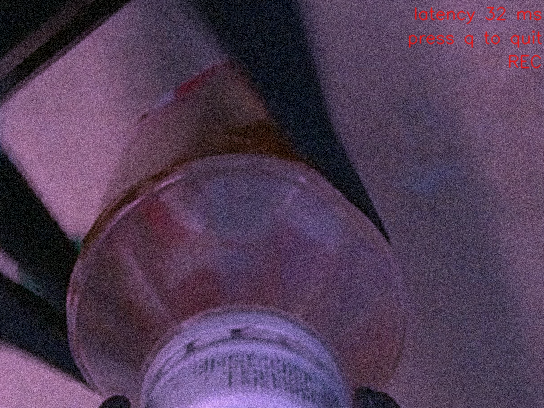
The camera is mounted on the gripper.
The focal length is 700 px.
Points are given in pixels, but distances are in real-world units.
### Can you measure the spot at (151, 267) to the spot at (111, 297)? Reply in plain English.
The Euclidean distance from the spot at (151, 267) to the spot at (111, 297) measures 1.0 cm.

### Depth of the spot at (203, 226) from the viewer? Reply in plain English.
Measured from the camera, the spot at (203, 226) is 12.1 cm away.

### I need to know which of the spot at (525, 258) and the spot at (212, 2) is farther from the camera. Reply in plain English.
Of the spot at (525, 258) and the spot at (212, 2), the one farther from the camera is the spot at (525, 258).

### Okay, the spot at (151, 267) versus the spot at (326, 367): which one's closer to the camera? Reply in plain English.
Of the spot at (151, 267) and the spot at (326, 367), the camera is closer to the spot at (326, 367).

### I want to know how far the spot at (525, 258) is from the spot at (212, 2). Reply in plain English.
distance from the spot at (525, 258) to the spot at (212, 2) is roughly 24.3 cm

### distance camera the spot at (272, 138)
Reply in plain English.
Along the camera's viewing axis, the spot at (272, 138) is 13.5 cm out.

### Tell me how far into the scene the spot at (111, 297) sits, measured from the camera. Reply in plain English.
The spot at (111, 297) lies at roughly 12.6 cm from the camera.

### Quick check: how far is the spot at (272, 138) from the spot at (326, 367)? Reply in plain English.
A string stretched from the spot at (272, 138) to the spot at (326, 367) would measure 5.2 cm.

